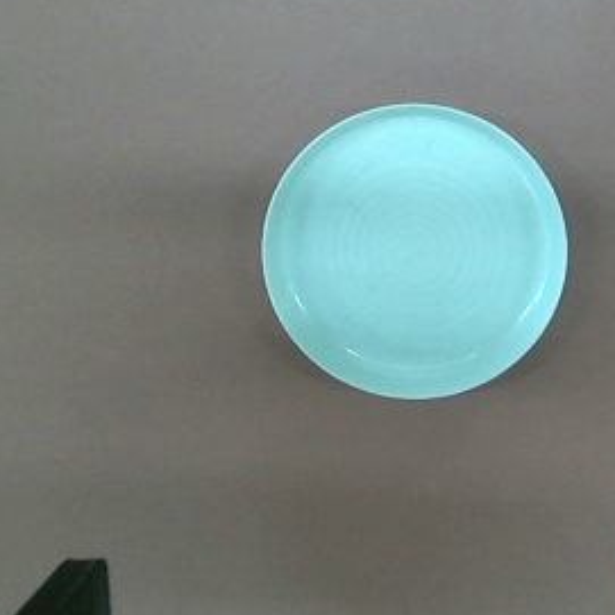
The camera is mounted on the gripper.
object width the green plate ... 18.3 centimeters
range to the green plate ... 54.5 centimeters
